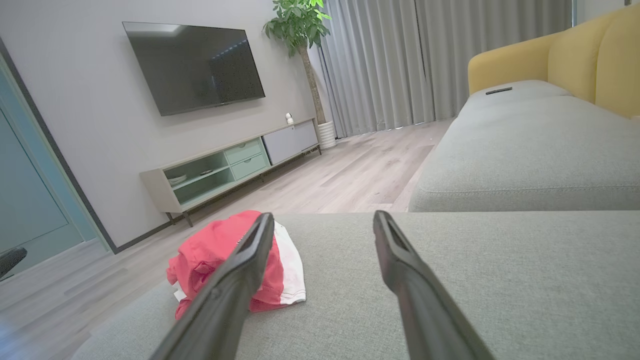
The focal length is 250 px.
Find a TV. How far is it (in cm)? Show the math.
Pixel: (196, 63)
Opposite edges: (187, 25), (203, 108)
Span in pixels = √((203 − 187)² + (108 − 25)²) = 85 px
Physical span ≈ 74.2 cm
Distance from the camera = focal length × physical span ÷ span in pixels = 250 × 74.2 ÷ 85 = 218.2 cm
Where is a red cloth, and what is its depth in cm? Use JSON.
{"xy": [205, 250], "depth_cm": 30.8}
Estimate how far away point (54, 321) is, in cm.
120.2
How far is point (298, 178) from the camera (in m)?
2.441
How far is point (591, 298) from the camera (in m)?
0.195
